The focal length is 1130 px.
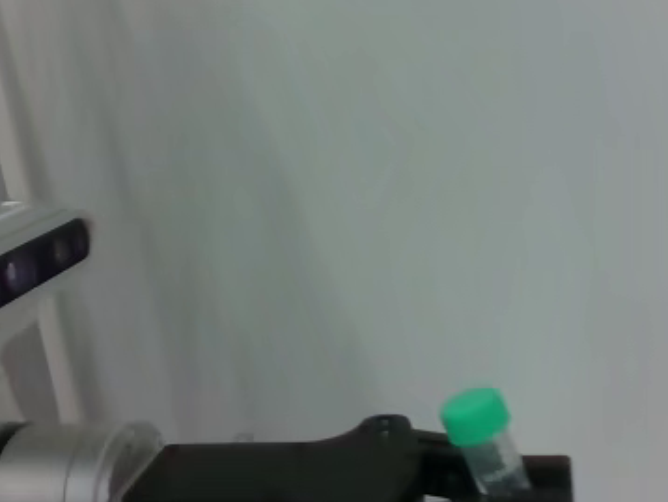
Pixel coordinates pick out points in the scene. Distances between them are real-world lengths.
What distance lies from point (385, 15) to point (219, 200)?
390 millimetres

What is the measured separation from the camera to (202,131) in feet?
3.859

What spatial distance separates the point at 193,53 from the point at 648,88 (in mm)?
634

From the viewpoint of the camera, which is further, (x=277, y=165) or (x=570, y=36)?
(x=277, y=165)

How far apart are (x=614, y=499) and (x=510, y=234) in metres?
0.183

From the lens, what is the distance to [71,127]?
1564 millimetres

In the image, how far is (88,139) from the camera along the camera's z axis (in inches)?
59.31

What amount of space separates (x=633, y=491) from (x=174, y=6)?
2.343 ft

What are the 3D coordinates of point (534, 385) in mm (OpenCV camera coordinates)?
(136, 91, 759)

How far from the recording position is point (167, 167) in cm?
128.1

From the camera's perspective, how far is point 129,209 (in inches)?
55.82

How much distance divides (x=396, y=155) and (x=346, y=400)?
0.256m

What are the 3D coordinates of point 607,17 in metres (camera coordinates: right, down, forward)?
(0.155, -0.133, 0.636)

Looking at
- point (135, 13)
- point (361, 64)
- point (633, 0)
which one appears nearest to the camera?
point (633, 0)

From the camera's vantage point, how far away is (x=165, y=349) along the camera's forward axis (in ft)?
4.609

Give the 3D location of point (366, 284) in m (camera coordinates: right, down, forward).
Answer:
(0.027, 0.028, 0.935)

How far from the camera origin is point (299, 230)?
102.6 centimetres

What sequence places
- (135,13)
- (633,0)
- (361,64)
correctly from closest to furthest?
1. (633,0)
2. (361,64)
3. (135,13)

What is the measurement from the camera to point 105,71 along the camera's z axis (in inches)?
54.90

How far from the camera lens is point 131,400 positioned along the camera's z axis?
1.558 metres

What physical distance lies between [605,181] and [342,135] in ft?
1.017

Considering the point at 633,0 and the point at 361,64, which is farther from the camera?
the point at 361,64

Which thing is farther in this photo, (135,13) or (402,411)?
(135,13)
